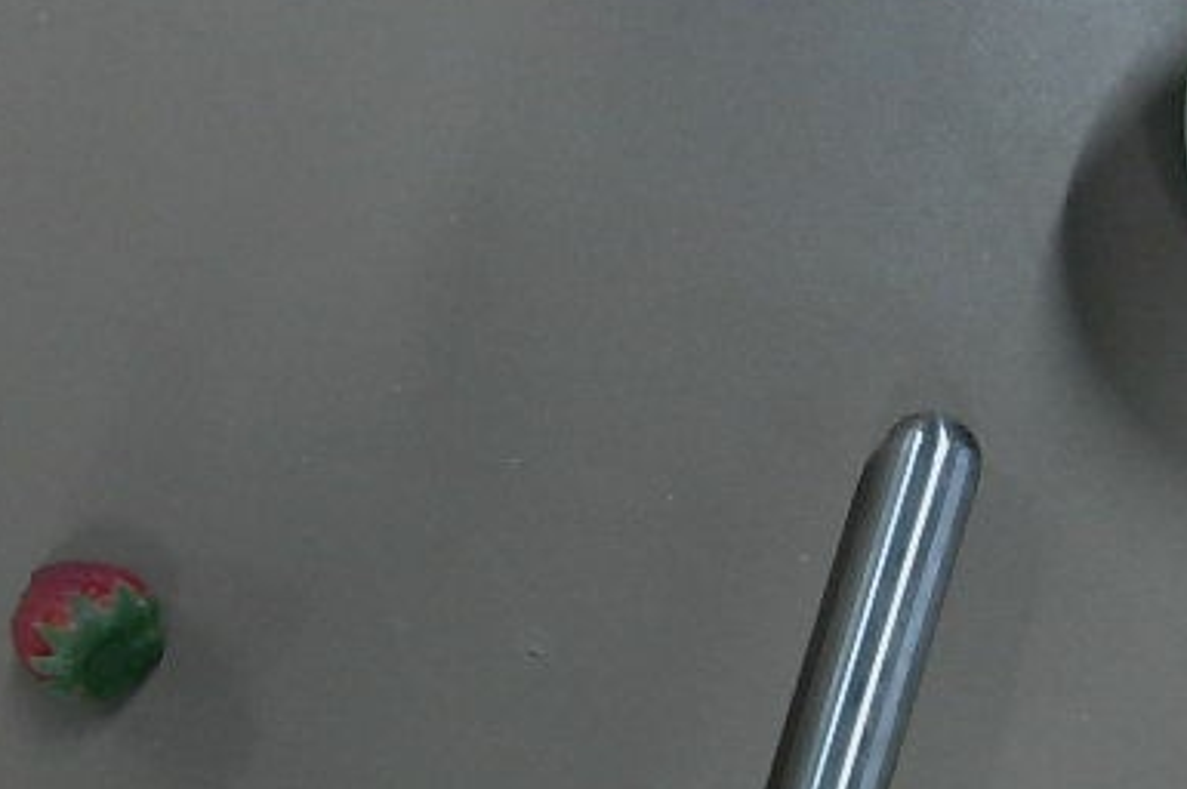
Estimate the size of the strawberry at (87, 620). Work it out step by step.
True span ~ 3.0 cm
Edges: (87, 562), (87, 694)
Span in the image = 694 - 562 = 132 px
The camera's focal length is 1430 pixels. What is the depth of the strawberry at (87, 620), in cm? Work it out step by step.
Depth = focal length * true span / span in the image = 1430 * 3.0 / 132 = 32.5 cm
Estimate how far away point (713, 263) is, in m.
0.356
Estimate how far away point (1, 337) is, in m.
0.352
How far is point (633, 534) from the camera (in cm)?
35.1
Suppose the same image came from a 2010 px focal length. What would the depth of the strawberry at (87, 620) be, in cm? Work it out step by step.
Depth = focal length * true span / span in the image = 2010 * 3.0 / 132 = 45.7 cm
